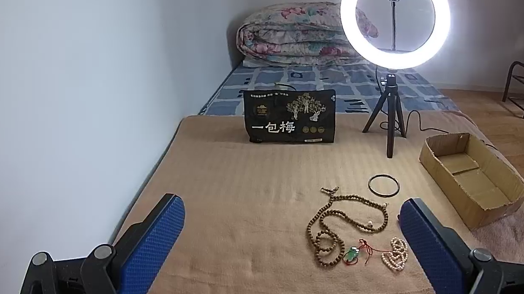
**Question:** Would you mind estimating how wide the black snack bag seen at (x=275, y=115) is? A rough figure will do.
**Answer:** 14 cm

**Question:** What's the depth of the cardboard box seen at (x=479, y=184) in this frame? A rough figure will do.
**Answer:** 48 cm

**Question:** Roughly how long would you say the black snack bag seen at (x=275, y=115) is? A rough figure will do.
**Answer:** 23 cm

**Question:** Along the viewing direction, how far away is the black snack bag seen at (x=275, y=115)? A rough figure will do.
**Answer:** 67 cm

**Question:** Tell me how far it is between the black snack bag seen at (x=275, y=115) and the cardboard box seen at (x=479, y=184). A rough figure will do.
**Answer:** 55 cm

